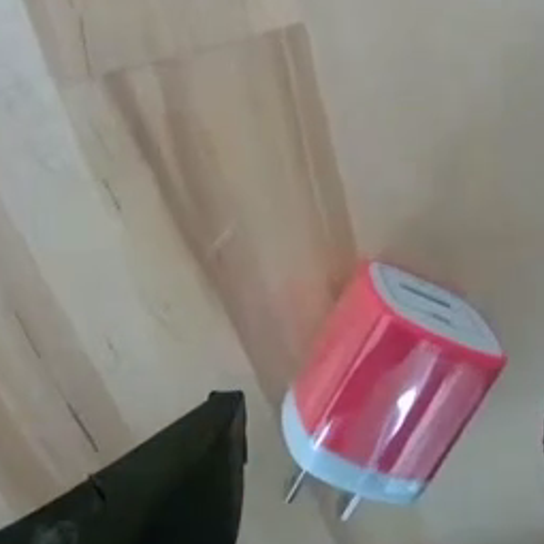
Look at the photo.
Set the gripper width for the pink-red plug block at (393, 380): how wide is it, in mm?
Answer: 32 millimetres
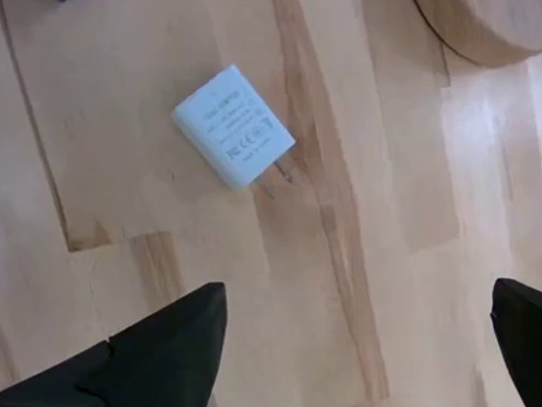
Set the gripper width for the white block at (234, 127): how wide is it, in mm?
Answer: 46 millimetres
